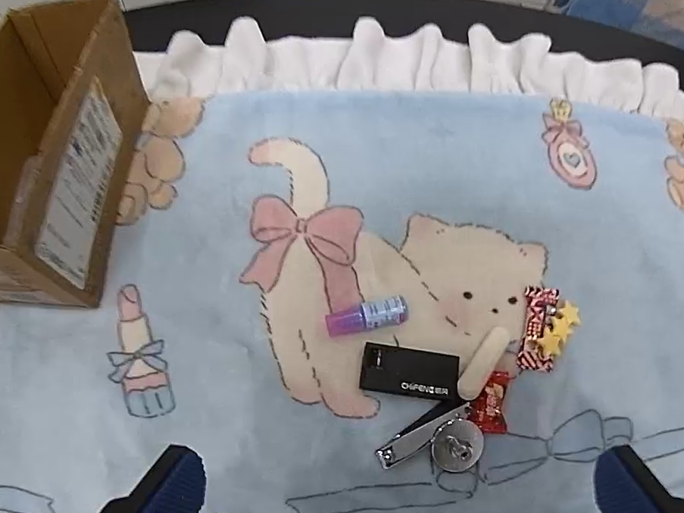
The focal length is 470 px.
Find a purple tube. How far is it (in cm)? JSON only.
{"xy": [366, 315], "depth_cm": 31.3}
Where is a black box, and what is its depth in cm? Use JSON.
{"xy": [410, 379], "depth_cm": 31.4}
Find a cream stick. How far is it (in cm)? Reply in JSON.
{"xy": [483, 363], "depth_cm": 32.4}
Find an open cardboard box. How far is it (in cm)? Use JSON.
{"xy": [26, 167], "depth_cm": 28.4}
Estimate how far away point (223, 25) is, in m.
0.392
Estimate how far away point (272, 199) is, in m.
0.342
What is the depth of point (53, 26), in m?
0.222
